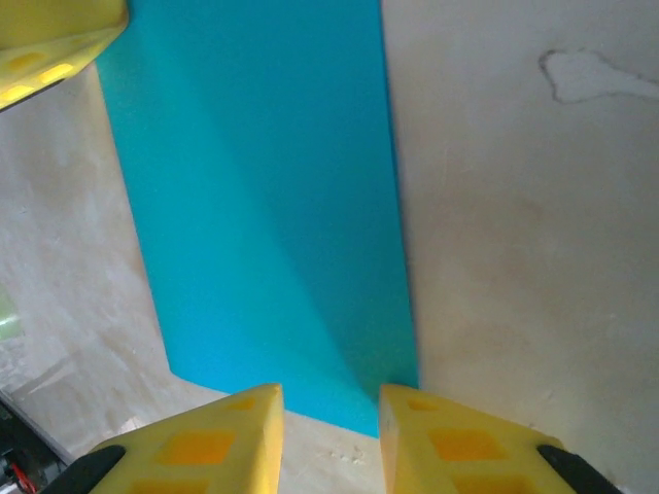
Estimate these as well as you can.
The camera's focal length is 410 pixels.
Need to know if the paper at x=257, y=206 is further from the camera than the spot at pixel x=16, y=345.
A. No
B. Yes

A.

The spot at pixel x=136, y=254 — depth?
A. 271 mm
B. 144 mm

B.

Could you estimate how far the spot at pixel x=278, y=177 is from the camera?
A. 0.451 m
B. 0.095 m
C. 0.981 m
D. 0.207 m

B.

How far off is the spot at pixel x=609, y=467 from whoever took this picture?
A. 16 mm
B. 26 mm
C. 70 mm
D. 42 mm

C.

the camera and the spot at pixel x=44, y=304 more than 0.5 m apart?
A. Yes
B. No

B.

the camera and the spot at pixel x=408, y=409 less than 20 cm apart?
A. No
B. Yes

B.

